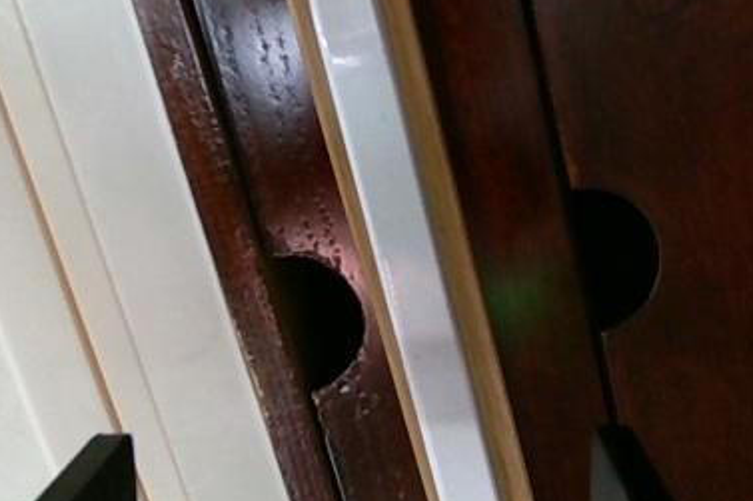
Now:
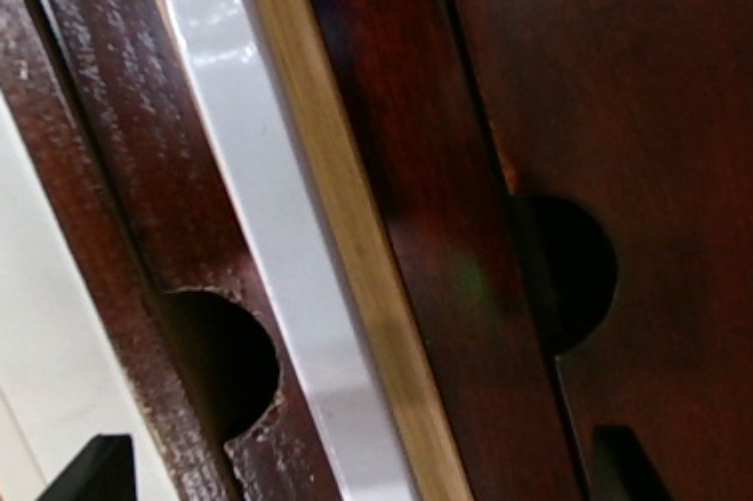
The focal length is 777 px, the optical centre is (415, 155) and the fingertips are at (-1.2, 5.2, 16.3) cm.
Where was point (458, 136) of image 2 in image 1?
[529, 136]
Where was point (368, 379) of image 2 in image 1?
[451, 330]
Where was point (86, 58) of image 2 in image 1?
[226, 56]
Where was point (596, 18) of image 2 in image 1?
[652, 43]
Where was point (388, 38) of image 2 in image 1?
[476, 51]
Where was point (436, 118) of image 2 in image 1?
[512, 120]
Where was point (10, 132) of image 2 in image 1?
[160, 113]
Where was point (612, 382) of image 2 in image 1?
[650, 358]
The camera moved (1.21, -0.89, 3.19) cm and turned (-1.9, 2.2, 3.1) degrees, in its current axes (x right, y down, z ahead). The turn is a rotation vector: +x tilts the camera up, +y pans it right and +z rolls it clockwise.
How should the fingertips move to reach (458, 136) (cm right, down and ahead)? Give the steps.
Match in image 1: (529, 136)
Lens distortion: small
Corrected for the turn = (529, 136) rotated by (1.9, -2.2, -3.1) degrees = (497, 105)
Disparity in x = 497 - 458 = 39 px
Pixels from centre = 497 - 415 = 82 px
Depth = (focal length × move right - pixels from centre × move ahead) / disparity = (777 × 1.21 - 82 × 3.19) / 39 = (940.17 - 261.58) / 39 = 678.59 / 39 = 17.4 cm
Right of the camera = (x - centre x) × depth / focal length = (458 - 415) × 17.4 / 777 = 1.0 cm
Down from the camera = (y - centre y) × depth / focal length = (136 - 155) × 17.4 / 777 = -0.4 cm
From the fingertips = (right, down, depth) - fingertips = (1.0, -0.4, 17.4) - (-1.2, 5.2, 16.3) = (2.2, -5.6, 1.1) cm
If I closed now, would that point be between the fingertips? no
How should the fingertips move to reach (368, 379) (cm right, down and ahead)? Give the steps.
Match in image 1: (451, 330)
Lens distortion: small
Corrected for the turn = (451, 330) rotated by (1.9, -2.2, -3.1) degrees = (430, 302)
Disparity in y = 302 - 379 = -77 px
Pixels from centre = 302 - 155 = 147 px
Depth = (focal length × move down - pixels from centre × move ahead) / disparity = (777 × (-0.89) - 147 × 3.19) / (-77) = (-691.53 - 468.93) / (-77) = -1160.46 / (-77) = 15.1 cm
Right of the camera = (x - centre x) × depth / focal length = (368 - 415) × 15.1 / 777 = -0.9 cm
Down from the camera = (y - centre y) × depth / focal length = (379 - 155) × 15.1 / 777 = 4.4 cm
From the fingertips = (right, down, depth) - fingertips = (-0.9, 4.4, 15.1) - (-1.2, 5.2, 16.3) = (0.3, -0.8, -1.2) cm
If I closed now, would that point be between the fingertips? maybe
